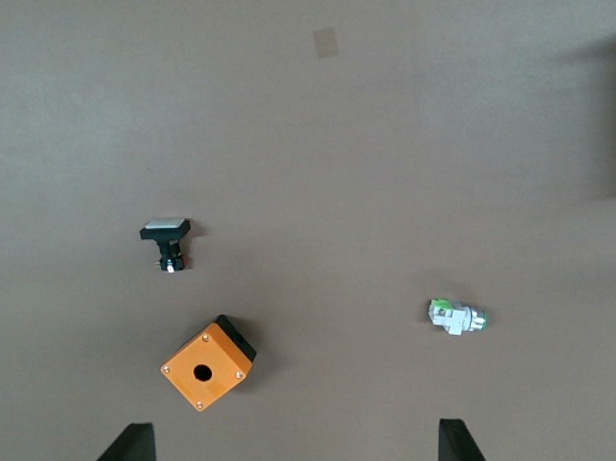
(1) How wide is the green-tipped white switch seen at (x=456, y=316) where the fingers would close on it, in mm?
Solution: 37 mm or so.
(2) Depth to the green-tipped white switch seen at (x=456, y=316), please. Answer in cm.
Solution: Its depth is about 55.1 cm.
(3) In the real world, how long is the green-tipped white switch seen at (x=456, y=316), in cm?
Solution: Roughly 7.0 cm at its longest.
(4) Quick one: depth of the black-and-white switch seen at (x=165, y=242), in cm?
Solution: Roughly 56.1 cm.
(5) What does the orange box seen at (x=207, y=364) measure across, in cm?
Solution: Approximately 9.5 cm.
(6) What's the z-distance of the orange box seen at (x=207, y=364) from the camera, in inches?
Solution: 21.6 in, roughly.
